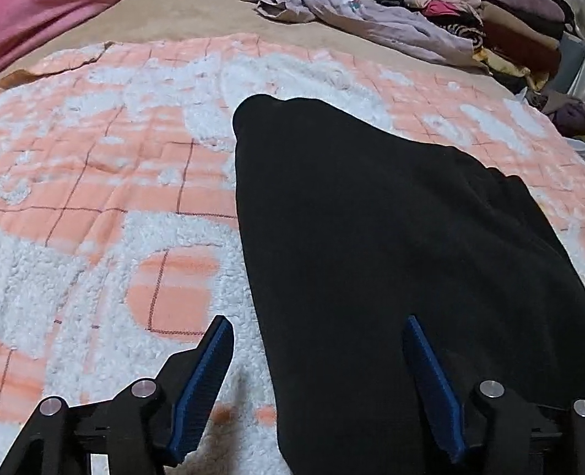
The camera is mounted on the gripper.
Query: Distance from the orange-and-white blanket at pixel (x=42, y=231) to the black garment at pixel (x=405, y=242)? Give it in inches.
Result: Roughly 8.4 in in a straight line.
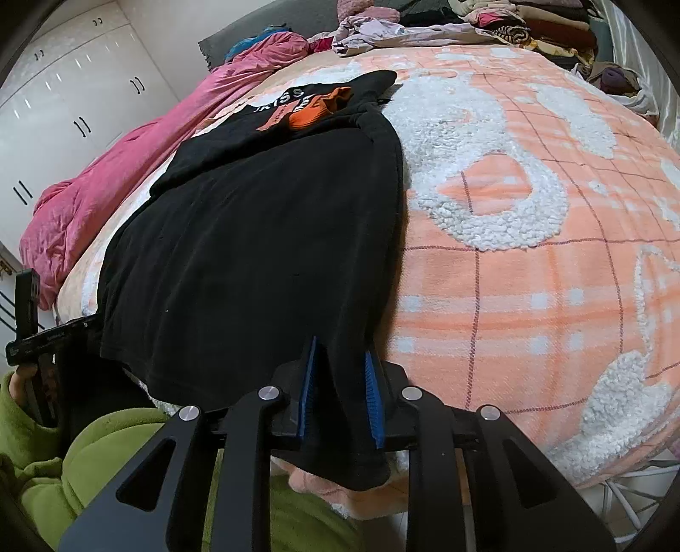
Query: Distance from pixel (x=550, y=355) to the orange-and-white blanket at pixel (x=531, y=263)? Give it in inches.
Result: Roughly 1.7 in in a straight line.
